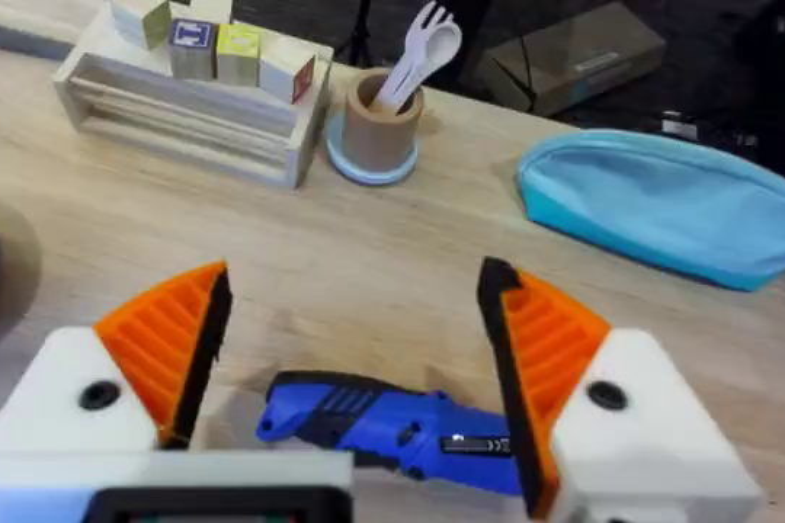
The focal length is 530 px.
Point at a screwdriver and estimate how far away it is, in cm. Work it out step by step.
Pixel: (380, 423)
Opposite edges: (387, 467), (403, 388)
Size in the image = sqrt((403 - 387)^2 + (467 - 388)^2) = 81 px
True size ≈ 4.8 cm
Depth = focal length * true size / size in the image = 530 * 4.8 / 81 = 31.4 cm
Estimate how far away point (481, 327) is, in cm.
39.6
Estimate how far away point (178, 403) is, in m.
0.150
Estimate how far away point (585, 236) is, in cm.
43.6
